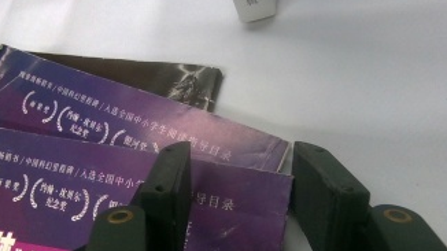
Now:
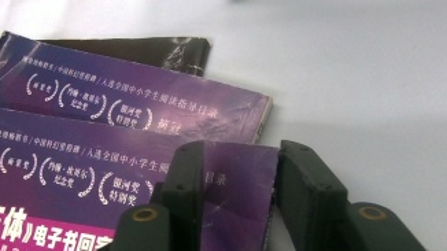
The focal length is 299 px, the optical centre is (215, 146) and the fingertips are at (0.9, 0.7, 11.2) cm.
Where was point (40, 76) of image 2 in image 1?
[38, 94]
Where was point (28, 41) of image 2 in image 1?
[26, 56]
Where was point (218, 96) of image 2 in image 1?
[232, 137]
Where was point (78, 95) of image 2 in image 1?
[79, 120]
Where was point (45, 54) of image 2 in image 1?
[44, 71]
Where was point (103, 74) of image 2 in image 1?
[106, 100]
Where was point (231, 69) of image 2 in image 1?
[245, 105]
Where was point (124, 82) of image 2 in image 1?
[128, 111]
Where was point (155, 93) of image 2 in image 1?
[162, 127]
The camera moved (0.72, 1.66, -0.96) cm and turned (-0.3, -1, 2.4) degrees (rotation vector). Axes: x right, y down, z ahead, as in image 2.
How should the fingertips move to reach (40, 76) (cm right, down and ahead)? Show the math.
In image 1: (38, 94)
Lens distortion: small
Without the rotation = (38, 94) rotated by (0.3, 1, -2.4) degrees = (43, 100)
Shift in y = 100 − 76 = 24 px
Pixels from centre = 100 − 146 = -46 px
Depth = (focal length × move down − pixels from centre × move ahead) / shift = (299 × 1.66 − (-46) × (-0.96)) / 24 = (496.34 − 44.16) / 24 = 452.18 / 24 = 18.8 cm
Right of the camera = (x − centre x) × depth / focal length = (40 − 215) × 18.8 / 299 = -11.0 cm
Down from the camera = (y − centre y) × depth / focal length = (76 − 146) × 18.8 / 299 = -4.4 cm
From the fingertips = (right, down, depth) − fingertips = (-11.0, -4.4, 18.8) − (0.9, 0.7, 11.2) = (-11.9, -5.1, 7.6) cm
Would closing now pinch that exact spot? no
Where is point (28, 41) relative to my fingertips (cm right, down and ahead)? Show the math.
In image 1: (26, 56)
Lens distortion: small
Without the rotation = (26, 56) rotated by (0.3, 1, -2.4) degrees = (29, 63)
Shift in y = 63 − 41 = 22 px
Pixels from centre = 63 − 146 = -83 px
Depth = (focal length × move down − pixels from centre × move ahead) / shift = (299 × 1.66 − (-83) × (-0.96)) / 22 = (496.34 − 79.68) / 22 = 416.66 / 22 = 18.9 cm
Right of the camera = (x − centre x) × depth / focal length = (28 − 215) × 18.9 / 299 = -11.8 cm
Down from the camera = (y − centre y) × depth / focal length = (41 − 146) × 18.9 / 299 = -6.6 cm
From the fingertips = (right, down, depth) − fingertips = (-11.8, -6.6, 18.9) − (0.9, 0.7, 11.2) = (-12.7, -7.3, 7.7) cm
Would closing now pinch that exact spot? no
